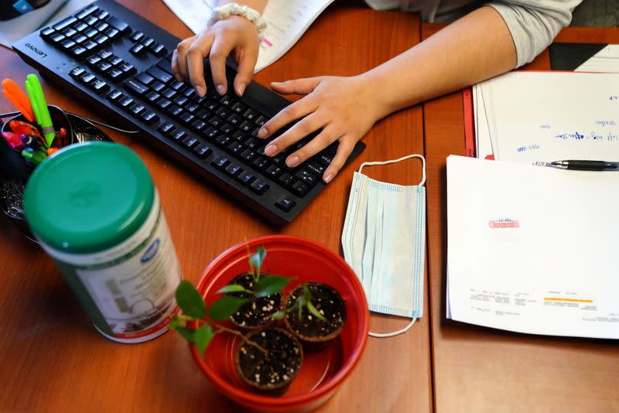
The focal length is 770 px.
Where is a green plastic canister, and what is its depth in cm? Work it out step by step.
Location: (106, 237)
Edges: (66, 148), (154, 337)
Span in pixels = √((154 - 66)² + (337 - 148)²) = 208 px
Actual span ≈ 18.4 cm
Depth = focal length × actual span / span in pixels = 770 × 18.4 / 208 = 68.1 cm
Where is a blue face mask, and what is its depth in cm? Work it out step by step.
Location: (387, 243)
Edges: (377, 162), (398, 332)
Span in pixels = √((398 - 377)² + (332 - 162)²) = 171 px
Actual span ≈ 20.2 cm
Depth = focal length × actual span / span in pixels = 770 × 20.2 / 171 = 91.0 cm
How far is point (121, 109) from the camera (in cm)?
98.2
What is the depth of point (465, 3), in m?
1.21
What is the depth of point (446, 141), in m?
1.01
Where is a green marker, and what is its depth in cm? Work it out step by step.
Location: (40, 107)
Edges: (29, 74), (51, 145)
Span in pixels = √((51 - 29)² + (145 - 74)²) = 74 px
Actual span ≈ 8.3 cm
Depth = focal length × actual span / span in pixels = 770 × 8.3 / 74 = 86.4 cm
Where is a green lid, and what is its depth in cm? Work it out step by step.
Location: (87, 196)
Edges: (25, 218), (149, 176)
Span in pixels = √((149 - 25)² + (218 - 176)²) = 131 px
Actual span ≈ 11.3 cm
Depth = focal length × actual span / span in pixels = 770 × 11.3 / 131 = 66.4 cm
